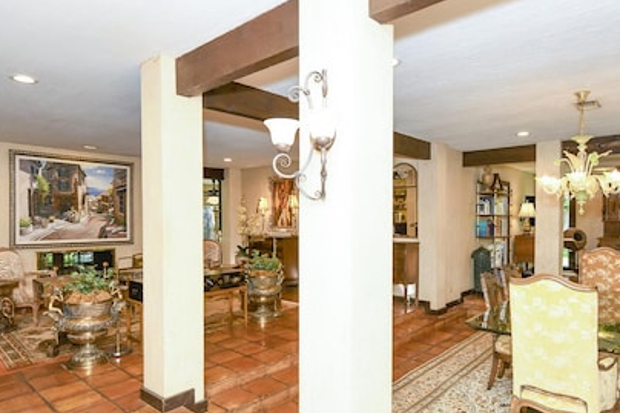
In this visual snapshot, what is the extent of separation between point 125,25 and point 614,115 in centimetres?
448

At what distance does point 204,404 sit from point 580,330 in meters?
2.36

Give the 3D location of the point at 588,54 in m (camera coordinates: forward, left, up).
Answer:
(2.47, -1.81, 0.98)

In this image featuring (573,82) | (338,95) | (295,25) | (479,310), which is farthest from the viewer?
(479,310)

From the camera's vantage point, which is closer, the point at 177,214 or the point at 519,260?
the point at 177,214

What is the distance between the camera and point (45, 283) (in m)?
4.52

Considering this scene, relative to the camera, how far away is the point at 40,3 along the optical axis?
2036 mm

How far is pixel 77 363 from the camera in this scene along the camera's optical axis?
3.37m

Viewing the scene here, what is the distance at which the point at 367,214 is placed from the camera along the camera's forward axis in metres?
1.58

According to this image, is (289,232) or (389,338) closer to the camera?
(389,338)

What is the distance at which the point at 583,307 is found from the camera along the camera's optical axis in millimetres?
1981

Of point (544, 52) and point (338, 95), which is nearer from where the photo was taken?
point (338, 95)

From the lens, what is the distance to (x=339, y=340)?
1.53m

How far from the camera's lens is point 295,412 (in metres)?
2.66

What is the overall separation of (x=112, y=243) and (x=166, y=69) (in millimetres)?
5231

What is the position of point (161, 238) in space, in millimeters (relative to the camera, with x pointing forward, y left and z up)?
(2543, 933, -214)

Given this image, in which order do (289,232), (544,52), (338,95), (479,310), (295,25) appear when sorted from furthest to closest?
(289,232) → (479,310) → (544,52) → (295,25) → (338,95)

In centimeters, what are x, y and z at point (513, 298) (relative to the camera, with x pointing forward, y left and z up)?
(225, -123, -56)

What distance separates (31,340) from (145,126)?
2.99m

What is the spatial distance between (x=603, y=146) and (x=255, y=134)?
179 inches

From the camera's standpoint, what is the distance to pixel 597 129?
4483 millimetres

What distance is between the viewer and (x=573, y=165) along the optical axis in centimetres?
364

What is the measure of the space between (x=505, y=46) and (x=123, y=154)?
621cm
